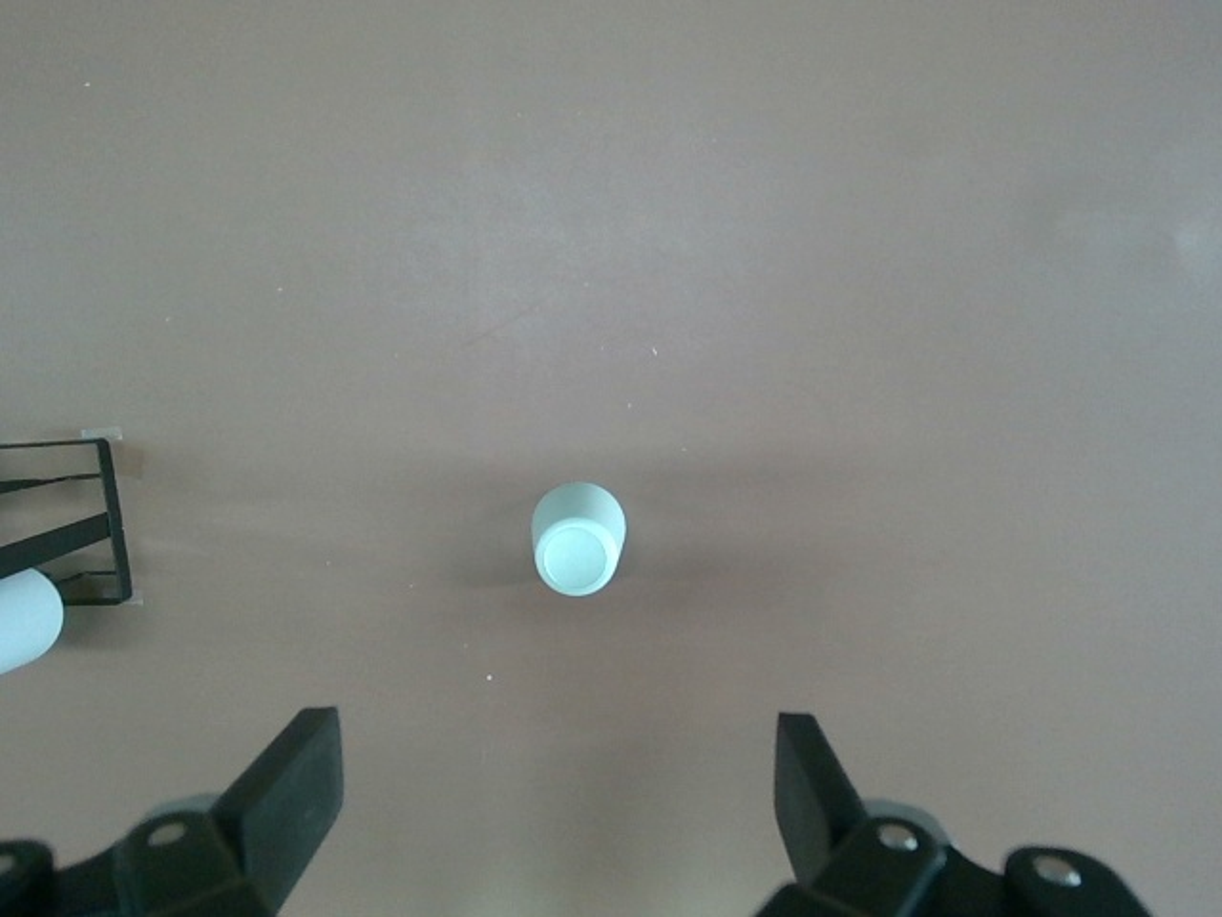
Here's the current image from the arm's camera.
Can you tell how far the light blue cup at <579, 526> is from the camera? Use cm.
Around 50.2 cm
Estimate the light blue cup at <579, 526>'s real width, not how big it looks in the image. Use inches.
Around 2.5 in
